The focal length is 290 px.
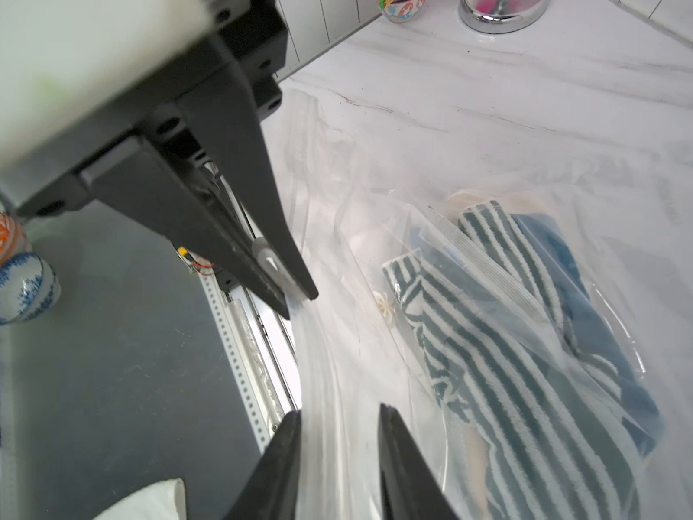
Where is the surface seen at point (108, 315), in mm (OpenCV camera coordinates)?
(-408, 88, 487)

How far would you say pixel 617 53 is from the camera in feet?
1.586

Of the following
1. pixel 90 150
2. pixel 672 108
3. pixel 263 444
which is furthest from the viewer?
pixel 672 108

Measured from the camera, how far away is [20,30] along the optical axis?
0.046 m

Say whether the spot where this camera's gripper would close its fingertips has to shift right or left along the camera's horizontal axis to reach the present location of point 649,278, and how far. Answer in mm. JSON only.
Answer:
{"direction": "right", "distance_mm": 374}

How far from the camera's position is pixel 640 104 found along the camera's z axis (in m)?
0.447

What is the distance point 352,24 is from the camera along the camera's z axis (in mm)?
646

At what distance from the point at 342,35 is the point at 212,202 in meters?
0.709

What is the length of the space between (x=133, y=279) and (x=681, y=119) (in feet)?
2.902

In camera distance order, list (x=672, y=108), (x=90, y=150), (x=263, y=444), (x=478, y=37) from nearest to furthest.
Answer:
(x=90, y=150) → (x=263, y=444) → (x=672, y=108) → (x=478, y=37)

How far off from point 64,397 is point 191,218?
0.579 metres

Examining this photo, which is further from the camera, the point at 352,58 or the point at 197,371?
the point at 352,58

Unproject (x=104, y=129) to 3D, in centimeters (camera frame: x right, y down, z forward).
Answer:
(-6.0, -3.0, 7.0)

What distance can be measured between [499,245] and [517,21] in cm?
42.6

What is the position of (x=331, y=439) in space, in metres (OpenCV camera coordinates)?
(-0.006, 0.061, 0.106)

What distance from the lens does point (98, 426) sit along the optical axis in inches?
16.75

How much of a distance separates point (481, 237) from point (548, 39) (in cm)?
40.8

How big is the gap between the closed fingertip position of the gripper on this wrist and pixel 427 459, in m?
0.302

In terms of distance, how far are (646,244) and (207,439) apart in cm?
62.5

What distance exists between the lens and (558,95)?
476 mm

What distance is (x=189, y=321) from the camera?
457 mm

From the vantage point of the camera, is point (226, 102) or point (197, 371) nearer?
point (226, 102)

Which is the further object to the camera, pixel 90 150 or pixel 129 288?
pixel 129 288

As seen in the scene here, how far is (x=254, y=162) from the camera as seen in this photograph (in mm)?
95

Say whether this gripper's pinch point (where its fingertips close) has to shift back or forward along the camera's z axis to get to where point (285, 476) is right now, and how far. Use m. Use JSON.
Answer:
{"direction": "back", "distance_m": 0.026}

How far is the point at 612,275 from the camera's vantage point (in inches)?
14.76

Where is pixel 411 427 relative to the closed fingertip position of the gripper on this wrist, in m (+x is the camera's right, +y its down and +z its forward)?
(0.078, 0.133, 0.248)
